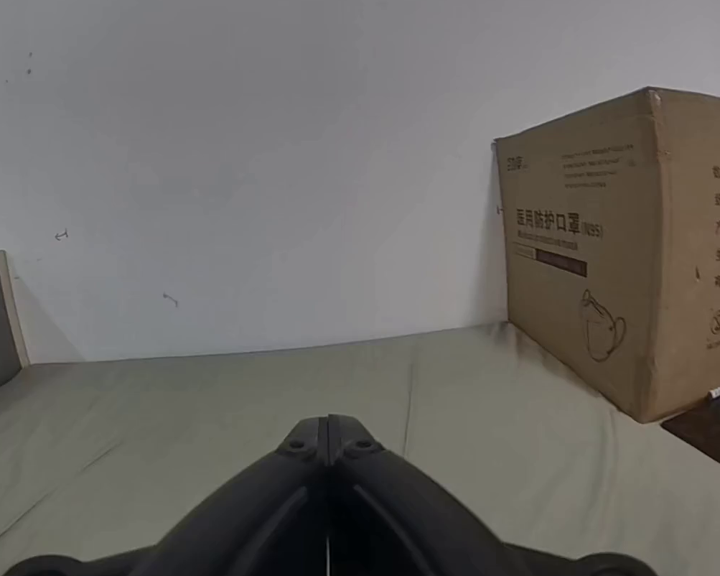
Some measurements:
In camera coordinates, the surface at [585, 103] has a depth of 1031 millimetres.
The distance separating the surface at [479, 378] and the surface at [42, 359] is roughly 1297 millimetres.
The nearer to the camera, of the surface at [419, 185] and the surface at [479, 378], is the surface at [479, 378].
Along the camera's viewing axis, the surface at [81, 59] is 881 millimetres out.
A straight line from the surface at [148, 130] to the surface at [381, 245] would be 715 millimetres long.
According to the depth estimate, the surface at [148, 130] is 953 millimetres from the camera.
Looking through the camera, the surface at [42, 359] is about 1054 millimetres away.
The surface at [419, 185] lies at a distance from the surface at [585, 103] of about 598 millimetres.
